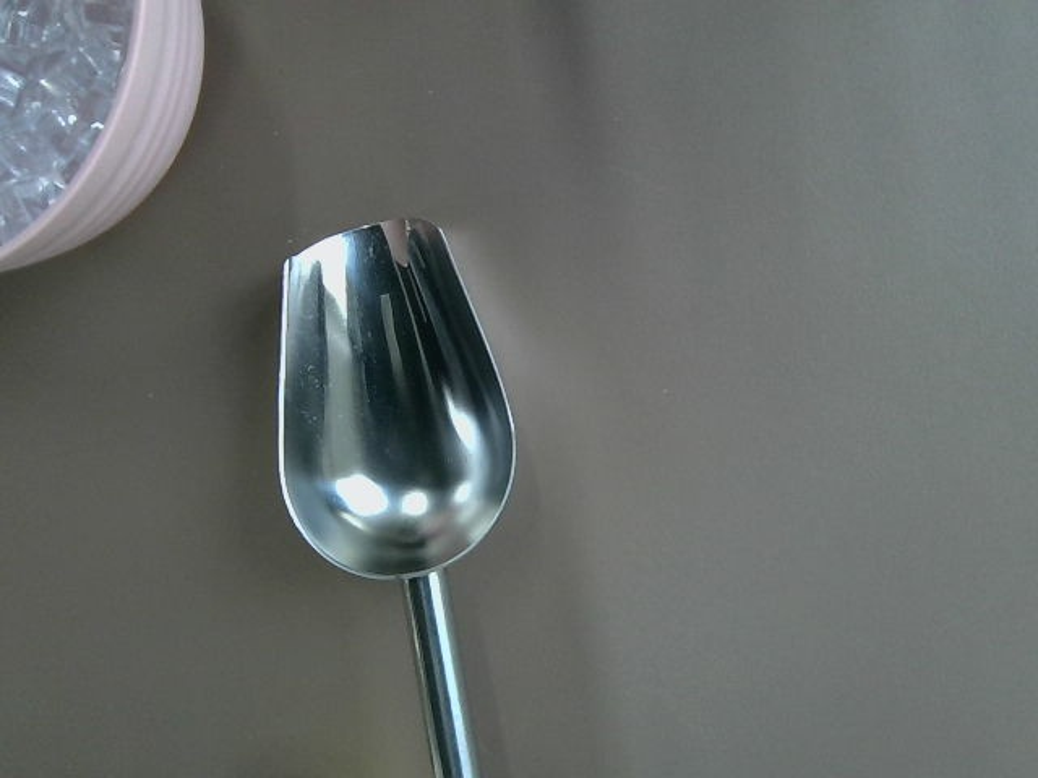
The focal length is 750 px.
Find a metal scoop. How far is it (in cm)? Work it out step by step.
Pixel: (398, 444)
Edge pixels: (286, 499), (503, 499)
Size in pixels = 503 - 286 = 217 px
Actual size: about 8.8 cm
Depth = focal length * actual size / size in pixels = 750 * 8.8 / 217 = 30.4 cm
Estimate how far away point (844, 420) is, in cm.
30.6
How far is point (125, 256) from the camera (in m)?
0.345
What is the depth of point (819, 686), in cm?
31.8
